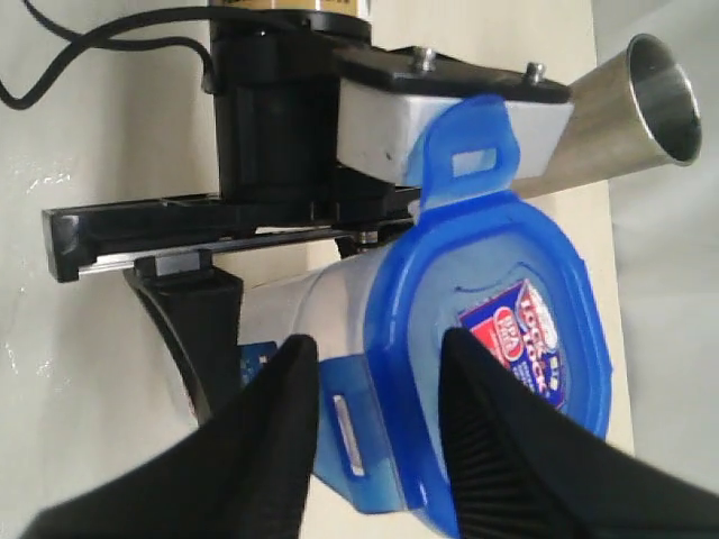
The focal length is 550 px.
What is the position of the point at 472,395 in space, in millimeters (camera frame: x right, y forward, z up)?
(18, 90, -24)

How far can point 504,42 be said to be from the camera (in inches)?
15.53

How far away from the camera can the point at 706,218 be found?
1.471 feet

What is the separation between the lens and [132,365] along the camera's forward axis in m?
0.223

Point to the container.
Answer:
[331,297]

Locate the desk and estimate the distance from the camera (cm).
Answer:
[90, 134], 22.8 cm

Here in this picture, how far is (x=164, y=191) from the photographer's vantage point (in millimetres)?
240

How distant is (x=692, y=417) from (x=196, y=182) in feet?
1.369

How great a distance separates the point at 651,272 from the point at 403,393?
43.2 centimetres

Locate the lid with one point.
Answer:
(507,281)

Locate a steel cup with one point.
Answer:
(630, 101)

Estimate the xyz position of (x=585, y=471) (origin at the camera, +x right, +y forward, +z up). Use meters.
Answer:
(0.027, 0.065, -0.026)

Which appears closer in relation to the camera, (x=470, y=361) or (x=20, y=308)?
(x=470, y=361)

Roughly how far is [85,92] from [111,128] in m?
0.017

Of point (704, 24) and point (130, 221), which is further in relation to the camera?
point (704, 24)

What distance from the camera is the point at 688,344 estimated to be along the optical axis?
17.59 inches

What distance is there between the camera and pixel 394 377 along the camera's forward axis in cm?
11.3

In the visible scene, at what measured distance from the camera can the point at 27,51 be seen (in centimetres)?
22.0

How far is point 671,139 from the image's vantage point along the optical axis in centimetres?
33.7

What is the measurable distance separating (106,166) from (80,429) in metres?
0.103

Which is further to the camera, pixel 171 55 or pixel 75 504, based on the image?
pixel 171 55
